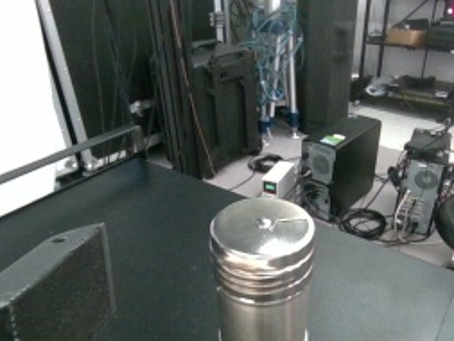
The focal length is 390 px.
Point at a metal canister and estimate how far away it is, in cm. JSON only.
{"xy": [262, 228], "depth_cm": 14.9}
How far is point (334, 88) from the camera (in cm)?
226.9
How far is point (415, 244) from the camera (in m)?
1.607
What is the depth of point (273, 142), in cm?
235.1
